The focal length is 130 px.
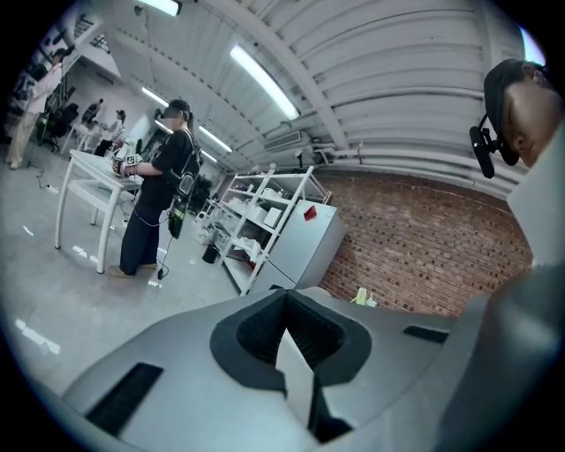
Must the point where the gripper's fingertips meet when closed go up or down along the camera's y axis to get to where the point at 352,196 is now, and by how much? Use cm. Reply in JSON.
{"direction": "up", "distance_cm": 49.2}

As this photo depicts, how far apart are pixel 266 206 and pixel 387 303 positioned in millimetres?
2316

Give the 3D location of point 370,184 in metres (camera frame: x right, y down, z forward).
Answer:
(1.260, -0.602, 1.748)

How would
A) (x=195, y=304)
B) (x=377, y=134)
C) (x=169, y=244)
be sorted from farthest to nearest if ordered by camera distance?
(x=169, y=244)
(x=377, y=134)
(x=195, y=304)

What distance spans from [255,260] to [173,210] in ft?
3.389

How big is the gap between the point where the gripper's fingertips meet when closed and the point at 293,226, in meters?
1.414

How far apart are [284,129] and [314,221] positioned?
7.100ft

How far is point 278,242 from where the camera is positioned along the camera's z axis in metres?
1.567

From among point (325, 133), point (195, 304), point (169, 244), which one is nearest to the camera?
point (195, 304)

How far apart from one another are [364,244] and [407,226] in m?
0.572

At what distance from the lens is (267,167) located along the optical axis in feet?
13.646

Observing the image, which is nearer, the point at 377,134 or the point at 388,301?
the point at 388,301

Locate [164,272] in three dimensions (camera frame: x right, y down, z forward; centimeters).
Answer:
(-136.3, 53.2, 115.9)

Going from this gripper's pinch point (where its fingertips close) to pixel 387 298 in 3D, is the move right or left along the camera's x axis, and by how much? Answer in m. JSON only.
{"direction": "right", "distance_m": 1.071}

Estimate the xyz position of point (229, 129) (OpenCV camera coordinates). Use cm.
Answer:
(-153.4, -266.4, 307.6)

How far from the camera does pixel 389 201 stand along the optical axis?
1.486 m

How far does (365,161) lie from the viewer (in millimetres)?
1640

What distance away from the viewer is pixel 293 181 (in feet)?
6.572

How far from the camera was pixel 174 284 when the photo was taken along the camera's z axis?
1.110 metres

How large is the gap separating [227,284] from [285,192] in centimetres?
195.2

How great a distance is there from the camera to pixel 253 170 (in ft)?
10.179

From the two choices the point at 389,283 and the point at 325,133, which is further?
the point at 325,133

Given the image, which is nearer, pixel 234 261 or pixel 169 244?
pixel 169 244

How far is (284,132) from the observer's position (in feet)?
8.077

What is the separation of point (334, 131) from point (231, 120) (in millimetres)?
2541

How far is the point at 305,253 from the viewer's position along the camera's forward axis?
129.1 centimetres

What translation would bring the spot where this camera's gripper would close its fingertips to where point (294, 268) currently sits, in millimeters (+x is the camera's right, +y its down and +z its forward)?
(82, 383, 1190)
